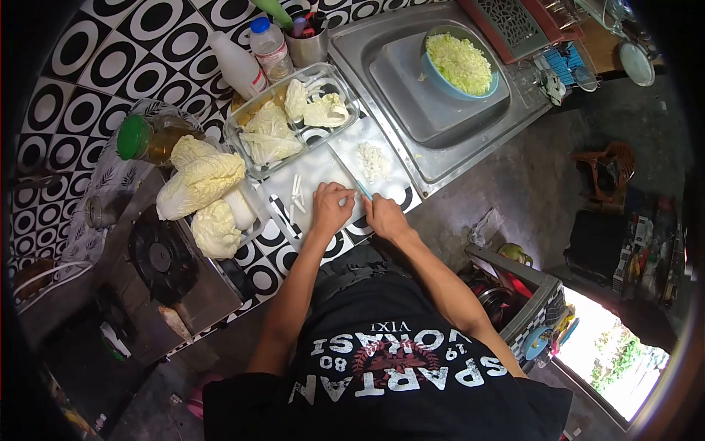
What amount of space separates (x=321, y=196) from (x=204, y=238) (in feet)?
0.83

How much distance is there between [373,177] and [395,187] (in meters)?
0.06

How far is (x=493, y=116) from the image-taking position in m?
0.60

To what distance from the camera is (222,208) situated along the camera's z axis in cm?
37.0

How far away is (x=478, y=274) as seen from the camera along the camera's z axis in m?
1.34

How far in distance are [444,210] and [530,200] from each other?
0.86 meters

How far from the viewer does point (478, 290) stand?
134.7 cm

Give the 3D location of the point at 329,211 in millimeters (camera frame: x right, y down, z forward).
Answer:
(-49, -19, 454)

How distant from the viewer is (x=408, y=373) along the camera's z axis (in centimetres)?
20.8

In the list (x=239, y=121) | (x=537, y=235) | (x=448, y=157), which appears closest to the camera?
(x=239, y=121)

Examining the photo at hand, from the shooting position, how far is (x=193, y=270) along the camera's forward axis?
39.1 centimetres

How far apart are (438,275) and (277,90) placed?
52.1cm

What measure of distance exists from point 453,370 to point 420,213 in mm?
1275

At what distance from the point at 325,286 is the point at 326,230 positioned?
0.388 ft

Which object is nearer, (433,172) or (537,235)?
(433,172)

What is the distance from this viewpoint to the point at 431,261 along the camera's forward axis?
15.80 inches

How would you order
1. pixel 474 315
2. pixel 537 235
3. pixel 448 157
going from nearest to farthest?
pixel 474 315 < pixel 448 157 < pixel 537 235

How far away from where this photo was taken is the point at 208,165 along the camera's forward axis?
0.31 metres

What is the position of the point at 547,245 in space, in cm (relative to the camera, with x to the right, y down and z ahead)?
(187.0, 23.3, 157.1)

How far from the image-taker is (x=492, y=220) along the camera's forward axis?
1453 mm

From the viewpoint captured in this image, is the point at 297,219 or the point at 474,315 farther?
the point at 297,219

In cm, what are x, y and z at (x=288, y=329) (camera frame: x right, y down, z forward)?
(-11.3, 18.9, 35.2)
